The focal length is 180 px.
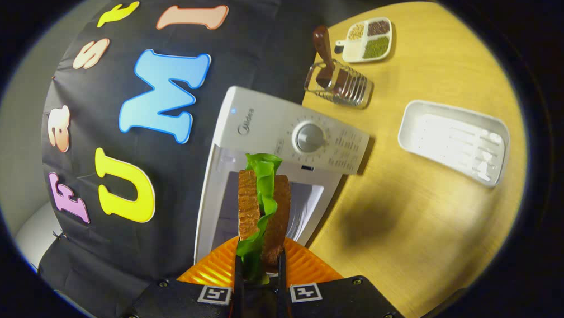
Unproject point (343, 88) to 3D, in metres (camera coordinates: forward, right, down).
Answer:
(0.283, 0.113, -0.141)

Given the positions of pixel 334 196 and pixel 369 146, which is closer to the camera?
pixel 369 146

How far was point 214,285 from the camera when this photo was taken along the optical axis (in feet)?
0.198

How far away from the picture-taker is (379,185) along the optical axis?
258 millimetres

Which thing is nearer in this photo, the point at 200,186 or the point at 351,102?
the point at 351,102

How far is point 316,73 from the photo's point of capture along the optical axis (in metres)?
0.315

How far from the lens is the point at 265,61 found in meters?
0.498

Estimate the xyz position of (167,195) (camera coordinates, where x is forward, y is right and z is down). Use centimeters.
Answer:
(53.3, -40.4, 14.9)

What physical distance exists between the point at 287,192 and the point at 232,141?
108mm

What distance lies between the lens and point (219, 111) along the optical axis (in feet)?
1.702

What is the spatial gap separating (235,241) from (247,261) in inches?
0.88

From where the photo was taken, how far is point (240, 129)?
0.650 feet

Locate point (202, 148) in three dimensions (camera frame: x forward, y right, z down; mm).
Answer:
(533, -255, -39)

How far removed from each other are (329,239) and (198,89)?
588 mm

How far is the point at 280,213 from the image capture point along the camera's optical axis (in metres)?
0.115

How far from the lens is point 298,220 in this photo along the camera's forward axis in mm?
360

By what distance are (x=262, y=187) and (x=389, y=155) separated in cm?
23.2

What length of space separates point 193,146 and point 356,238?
530 mm

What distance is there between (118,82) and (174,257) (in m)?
0.876

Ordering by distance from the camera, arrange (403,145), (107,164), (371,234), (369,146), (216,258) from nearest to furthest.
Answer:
(216,258) → (403,145) → (371,234) → (369,146) → (107,164)

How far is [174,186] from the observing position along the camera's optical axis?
53.3cm

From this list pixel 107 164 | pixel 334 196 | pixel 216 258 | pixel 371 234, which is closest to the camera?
pixel 216 258

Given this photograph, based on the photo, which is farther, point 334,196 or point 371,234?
point 334,196
